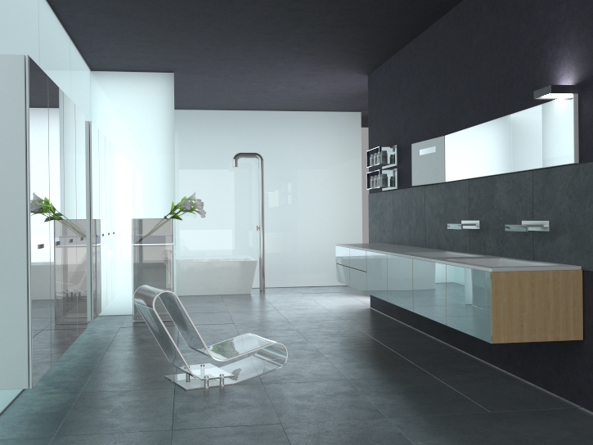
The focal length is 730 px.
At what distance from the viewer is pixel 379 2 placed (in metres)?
7.81

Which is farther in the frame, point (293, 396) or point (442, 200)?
point (442, 200)

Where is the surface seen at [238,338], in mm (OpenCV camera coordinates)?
(-562, 1122, 7037)

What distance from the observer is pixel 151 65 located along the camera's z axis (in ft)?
35.8

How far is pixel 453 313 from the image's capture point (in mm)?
6104

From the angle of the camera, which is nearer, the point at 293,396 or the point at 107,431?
the point at 107,431

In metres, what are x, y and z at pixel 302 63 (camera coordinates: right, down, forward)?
(0.09, -2.38, 10.83)

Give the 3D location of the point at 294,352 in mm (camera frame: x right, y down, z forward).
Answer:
(-26, 1425, 7976)

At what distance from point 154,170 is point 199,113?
4.18 m

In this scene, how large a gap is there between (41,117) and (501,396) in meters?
4.18

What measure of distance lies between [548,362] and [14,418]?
4.25 meters

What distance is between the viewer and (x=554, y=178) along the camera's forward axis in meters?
5.84

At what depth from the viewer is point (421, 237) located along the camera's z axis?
361 inches

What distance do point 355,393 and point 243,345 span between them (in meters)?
1.23

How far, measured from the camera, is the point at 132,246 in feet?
34.4

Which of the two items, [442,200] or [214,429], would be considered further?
[442,200]

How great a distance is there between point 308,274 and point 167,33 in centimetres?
766

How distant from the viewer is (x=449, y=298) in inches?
244

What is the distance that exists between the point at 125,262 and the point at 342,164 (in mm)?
6036

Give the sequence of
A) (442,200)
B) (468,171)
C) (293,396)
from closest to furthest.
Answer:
(293,396) < (468,171) < (442,200)

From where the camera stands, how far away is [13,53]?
612cm

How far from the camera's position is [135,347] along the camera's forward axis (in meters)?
8.43

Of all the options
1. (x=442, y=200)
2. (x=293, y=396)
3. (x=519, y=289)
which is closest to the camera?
(x=519, y=289)
